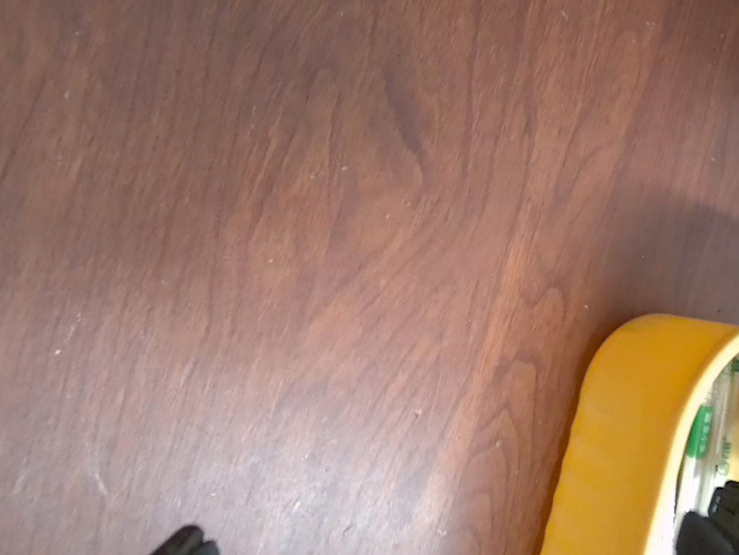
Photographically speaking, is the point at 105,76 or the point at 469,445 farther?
the point at 469,445

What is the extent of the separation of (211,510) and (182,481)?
0.014m

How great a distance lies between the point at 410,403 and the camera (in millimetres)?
198

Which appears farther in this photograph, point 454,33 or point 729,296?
point 729,296

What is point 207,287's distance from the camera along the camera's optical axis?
17.1cm

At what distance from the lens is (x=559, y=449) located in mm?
223

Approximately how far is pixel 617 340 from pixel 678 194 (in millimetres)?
77

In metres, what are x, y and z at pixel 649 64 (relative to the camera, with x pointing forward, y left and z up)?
(0.203, -0.130, 0.092)

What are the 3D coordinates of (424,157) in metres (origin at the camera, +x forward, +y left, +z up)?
(0.183, -0.022, 0.043)

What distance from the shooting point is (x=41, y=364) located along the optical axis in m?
0.163

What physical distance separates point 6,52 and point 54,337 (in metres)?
0.075

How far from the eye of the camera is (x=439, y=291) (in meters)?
0.194

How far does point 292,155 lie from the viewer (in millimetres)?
171

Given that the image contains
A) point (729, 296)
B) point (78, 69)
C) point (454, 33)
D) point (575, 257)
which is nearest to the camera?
point (78, 69)

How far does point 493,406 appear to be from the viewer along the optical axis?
20.9 centimetres

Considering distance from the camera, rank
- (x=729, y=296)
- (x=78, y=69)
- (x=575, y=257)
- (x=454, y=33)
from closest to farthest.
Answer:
1. (x=78, y=69)
2. (x=454, y=33)
3. (x=575, y=257)
4. (x=729, y=296)

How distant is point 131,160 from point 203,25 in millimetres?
44

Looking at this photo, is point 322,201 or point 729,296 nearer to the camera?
point 322,201

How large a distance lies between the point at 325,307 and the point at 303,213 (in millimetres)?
32

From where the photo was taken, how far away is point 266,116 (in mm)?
167

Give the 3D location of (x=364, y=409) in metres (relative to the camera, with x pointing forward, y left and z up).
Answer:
(0.194, 0.000, -0.047)

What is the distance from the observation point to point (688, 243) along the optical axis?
0.226m
